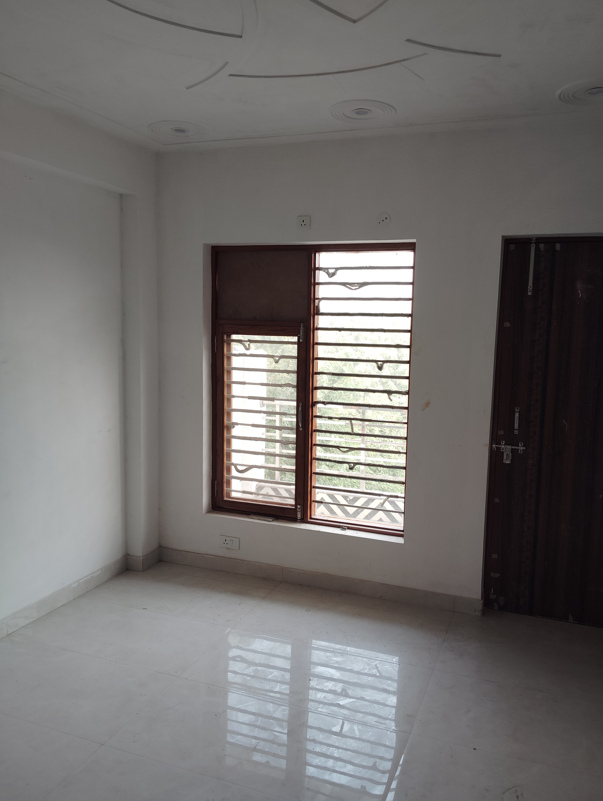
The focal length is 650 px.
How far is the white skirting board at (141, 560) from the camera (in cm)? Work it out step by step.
Endpoints: (126, 565), (159, 556)
Real size ≈ 26.0 cm
Size in the image = √((159 - 126)² + (565 - 556)²) = 34 px
Distance from the camera = focal length × real size / size in the image = 650 × 26.0 / 34 = 497.1 cm
